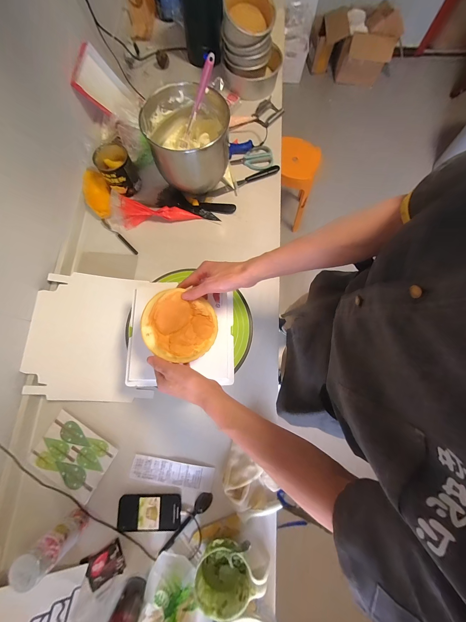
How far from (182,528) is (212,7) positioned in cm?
159.5

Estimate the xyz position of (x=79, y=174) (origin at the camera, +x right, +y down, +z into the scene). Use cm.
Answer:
(-52.0, -46.1, 81.1)

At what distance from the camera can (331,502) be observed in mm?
285

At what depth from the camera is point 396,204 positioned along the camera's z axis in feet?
1.051

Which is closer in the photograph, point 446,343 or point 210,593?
point 446,343

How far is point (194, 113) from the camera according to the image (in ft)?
2.112

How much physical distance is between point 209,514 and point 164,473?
14.3 cm

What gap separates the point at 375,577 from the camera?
0.218 metres

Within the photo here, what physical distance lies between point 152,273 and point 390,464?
0.720 metres

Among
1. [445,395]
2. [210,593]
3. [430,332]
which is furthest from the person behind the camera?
[210,593]

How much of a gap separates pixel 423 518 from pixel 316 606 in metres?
1.661

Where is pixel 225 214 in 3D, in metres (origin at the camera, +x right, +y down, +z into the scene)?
(-0.024, -0.315, 0.778)

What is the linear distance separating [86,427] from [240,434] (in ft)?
1.615

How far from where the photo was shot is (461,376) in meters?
0.165

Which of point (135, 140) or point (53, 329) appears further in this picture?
point (135, 140)

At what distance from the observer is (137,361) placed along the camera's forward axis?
0.533 m

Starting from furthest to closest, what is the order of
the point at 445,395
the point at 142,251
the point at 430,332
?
the point at 142,251 > the point at 430,332 > the point at 445,395

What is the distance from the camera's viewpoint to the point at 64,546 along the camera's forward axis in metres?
0.498

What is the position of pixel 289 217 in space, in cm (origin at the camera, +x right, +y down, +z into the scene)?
(40.3, -66.3, 170.6)

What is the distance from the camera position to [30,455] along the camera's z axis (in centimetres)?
60.4

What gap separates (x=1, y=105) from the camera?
0.640 metres

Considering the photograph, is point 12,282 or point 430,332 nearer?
point 430,332

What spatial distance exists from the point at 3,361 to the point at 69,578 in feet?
1.691
